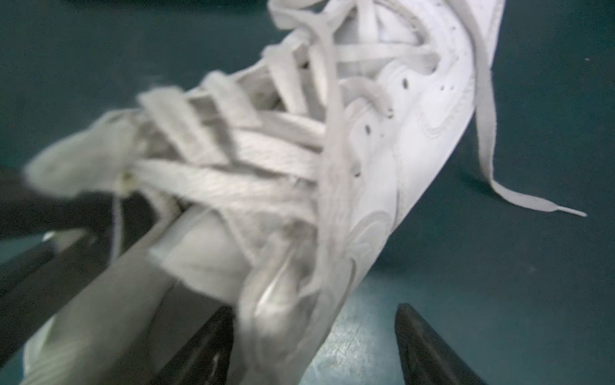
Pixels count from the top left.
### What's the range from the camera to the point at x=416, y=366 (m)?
0.075

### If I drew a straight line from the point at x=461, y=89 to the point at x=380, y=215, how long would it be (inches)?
2.8

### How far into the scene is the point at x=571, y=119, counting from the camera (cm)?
14.6

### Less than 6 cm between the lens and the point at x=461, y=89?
Nope

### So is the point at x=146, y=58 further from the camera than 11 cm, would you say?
Yep

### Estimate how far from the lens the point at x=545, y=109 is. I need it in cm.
14.8

